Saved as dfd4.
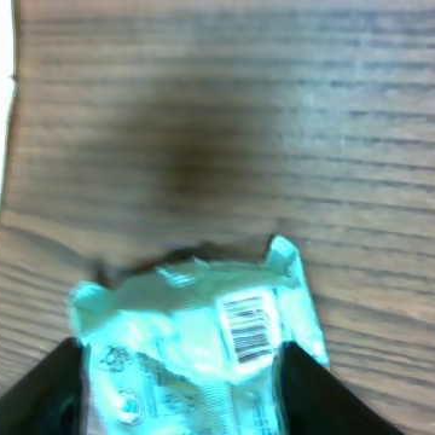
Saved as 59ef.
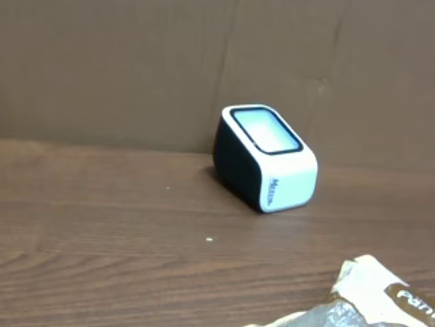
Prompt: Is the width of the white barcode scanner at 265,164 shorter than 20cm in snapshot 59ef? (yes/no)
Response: Yes.

